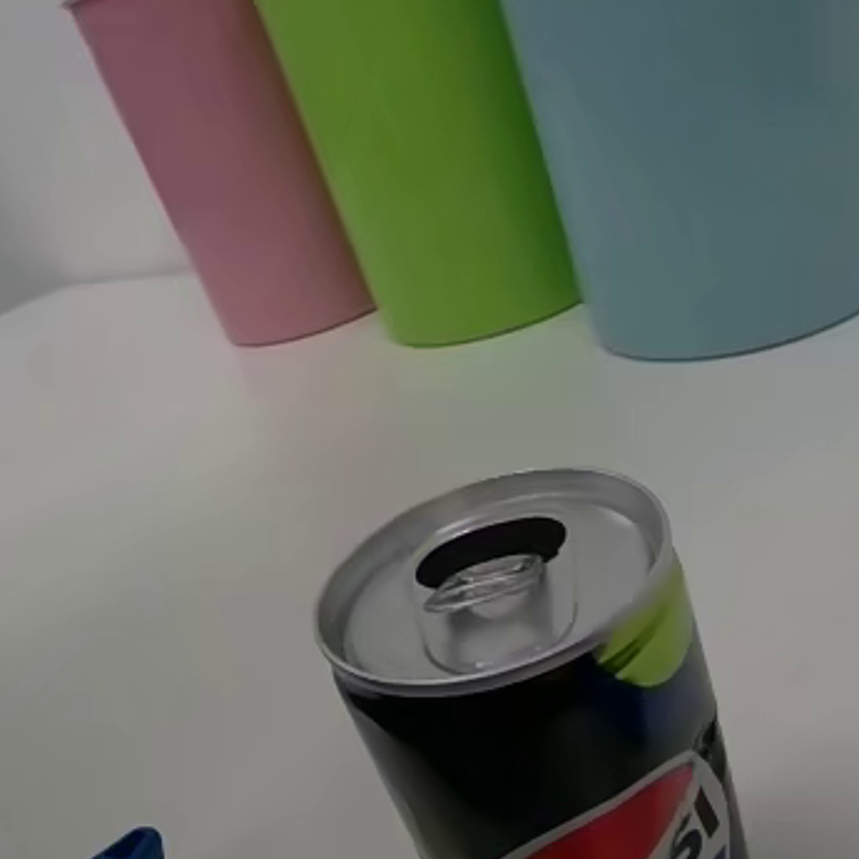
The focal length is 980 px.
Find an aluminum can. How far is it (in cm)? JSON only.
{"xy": [551, 773], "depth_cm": 12.5}
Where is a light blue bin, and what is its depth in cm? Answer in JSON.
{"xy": [680, 56], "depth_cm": 36.7}
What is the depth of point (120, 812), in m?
0.28
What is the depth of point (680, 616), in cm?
13.6
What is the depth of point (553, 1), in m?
0.38
